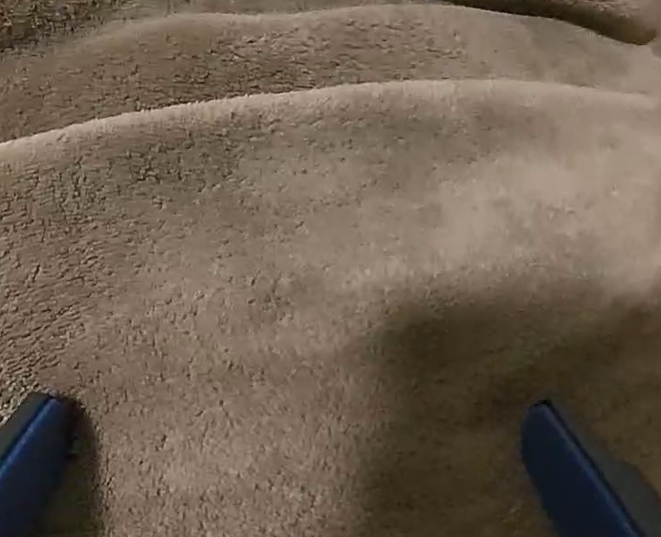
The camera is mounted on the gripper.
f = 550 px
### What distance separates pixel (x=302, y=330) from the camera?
approximately 112 millimetres

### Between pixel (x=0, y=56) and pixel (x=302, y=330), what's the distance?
approximately 125 millimetres

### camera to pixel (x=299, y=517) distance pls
approximately 94 millimetres

